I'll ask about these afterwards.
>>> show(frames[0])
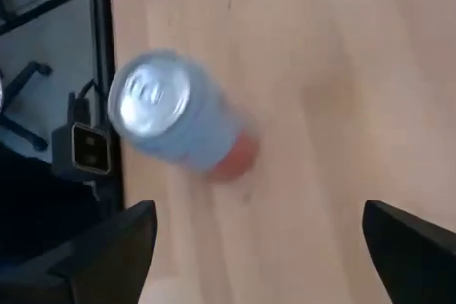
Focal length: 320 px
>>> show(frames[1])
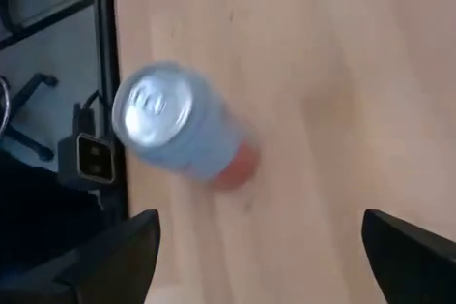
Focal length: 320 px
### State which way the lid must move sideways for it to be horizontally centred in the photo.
Right

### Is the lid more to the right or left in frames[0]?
Left

